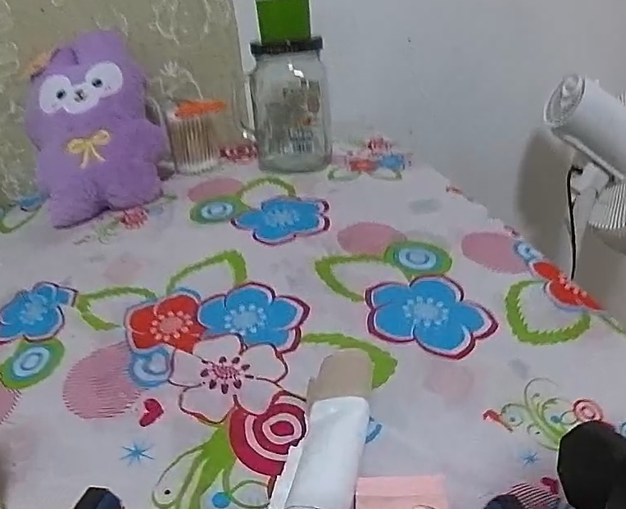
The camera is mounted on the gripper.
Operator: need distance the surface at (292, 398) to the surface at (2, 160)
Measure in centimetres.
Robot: ~51.8 cm
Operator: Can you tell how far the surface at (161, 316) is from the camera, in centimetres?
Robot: ~32.4 cm
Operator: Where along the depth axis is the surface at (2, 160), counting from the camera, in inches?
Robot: ~21.4 in
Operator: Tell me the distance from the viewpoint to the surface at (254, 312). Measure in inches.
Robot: ~12.5 in
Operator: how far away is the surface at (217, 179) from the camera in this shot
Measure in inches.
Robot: ~20.8 in
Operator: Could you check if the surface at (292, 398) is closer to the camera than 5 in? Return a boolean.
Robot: false
